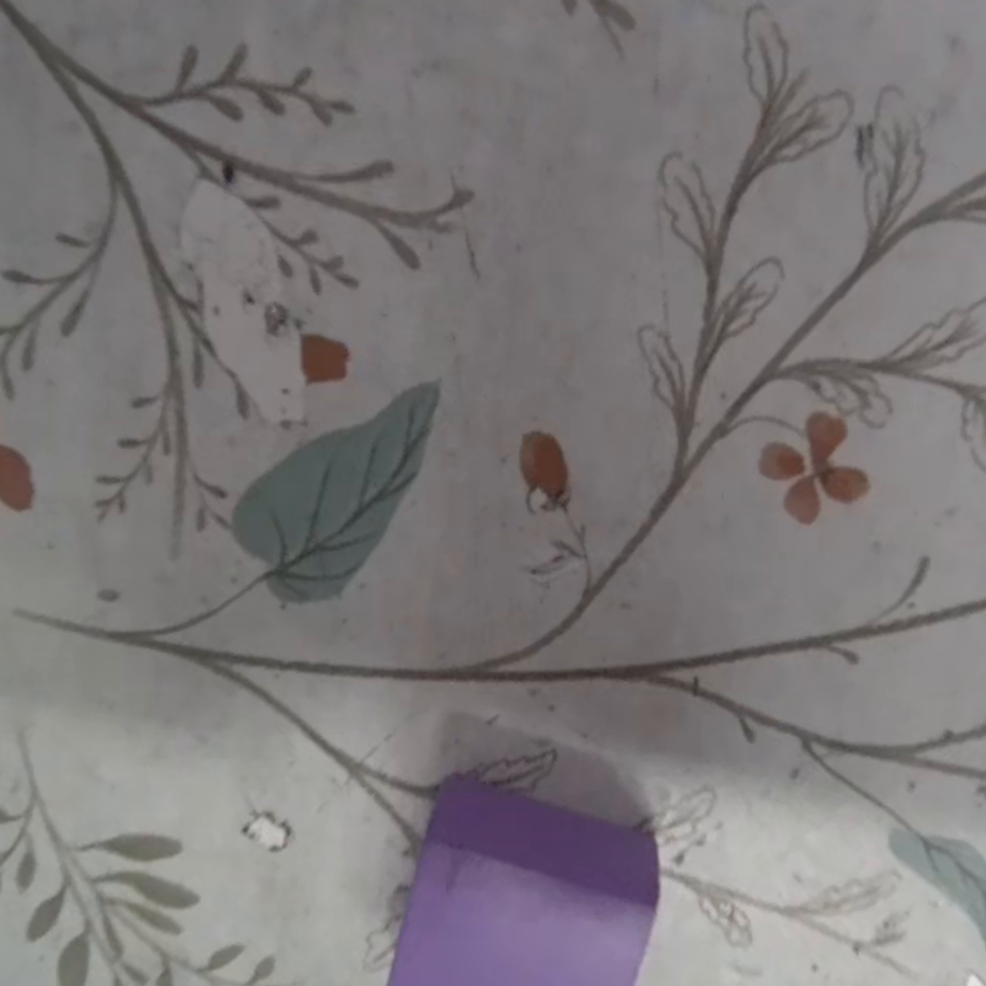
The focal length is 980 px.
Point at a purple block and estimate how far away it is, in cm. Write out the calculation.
Pixel: (539, 886)
Endpoints: (409, 901), (638, 969)
Apparent size = sqrt((638 - 409)^2 + (969 - 901)^2) = 239 px
Actual size: about 2.9 cm
Distance = focal length * actual size / apparent size = 980 * 2.9 / 239 = 11.9 cm
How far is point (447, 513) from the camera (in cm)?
12.5
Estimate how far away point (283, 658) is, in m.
0.131
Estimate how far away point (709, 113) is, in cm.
11.1
